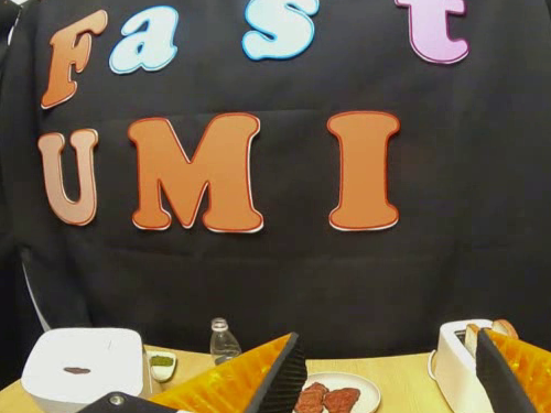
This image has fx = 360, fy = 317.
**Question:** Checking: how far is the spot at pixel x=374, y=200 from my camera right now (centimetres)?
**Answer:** The camera is 76.8cm from the spot at pixel x=374, y=200.

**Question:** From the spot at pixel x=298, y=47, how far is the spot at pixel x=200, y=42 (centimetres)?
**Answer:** Around 26.0cm.

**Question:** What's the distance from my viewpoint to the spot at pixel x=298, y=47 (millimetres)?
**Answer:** It's about 760mm away.

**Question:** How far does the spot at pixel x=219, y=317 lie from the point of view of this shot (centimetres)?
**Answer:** The spot at pixel x=219, y=317 sits about 87.6cm away.

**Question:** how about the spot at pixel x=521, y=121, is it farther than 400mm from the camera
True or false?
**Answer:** true

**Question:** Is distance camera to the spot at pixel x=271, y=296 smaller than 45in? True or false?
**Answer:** true

